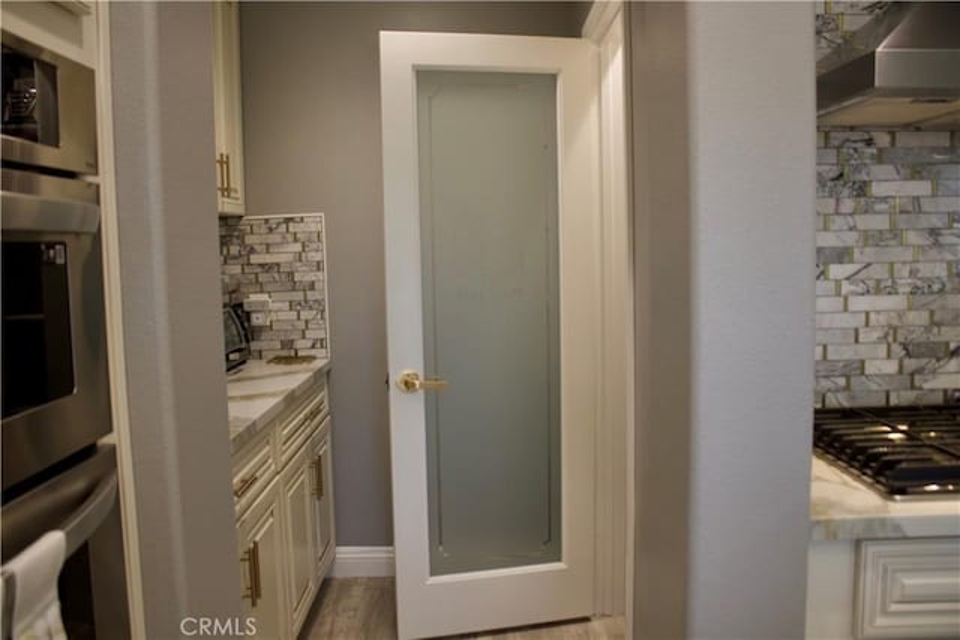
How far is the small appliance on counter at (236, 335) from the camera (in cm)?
235.5
